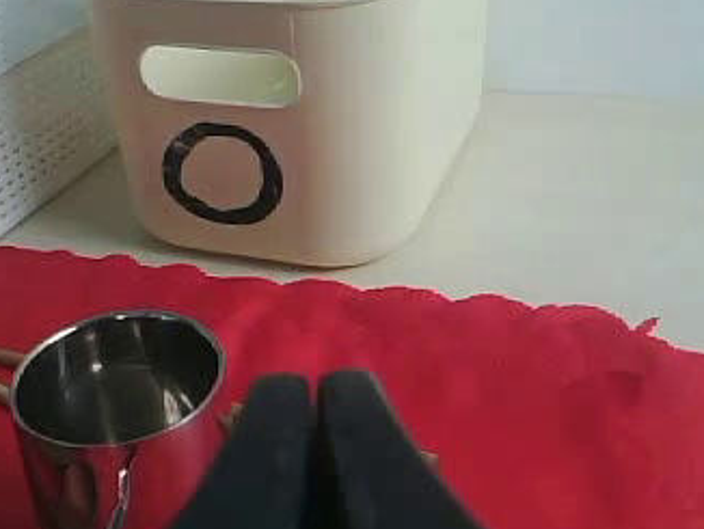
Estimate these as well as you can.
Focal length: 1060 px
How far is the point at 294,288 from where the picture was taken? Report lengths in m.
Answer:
0.502 metres.
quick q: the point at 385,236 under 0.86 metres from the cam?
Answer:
Yes.
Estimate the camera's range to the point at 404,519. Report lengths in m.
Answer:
0.088 metres.
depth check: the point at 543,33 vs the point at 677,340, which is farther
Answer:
The point at 543,33.
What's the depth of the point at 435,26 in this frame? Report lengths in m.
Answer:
0.498 metres.
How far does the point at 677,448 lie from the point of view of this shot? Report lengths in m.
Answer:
0.397 metres.
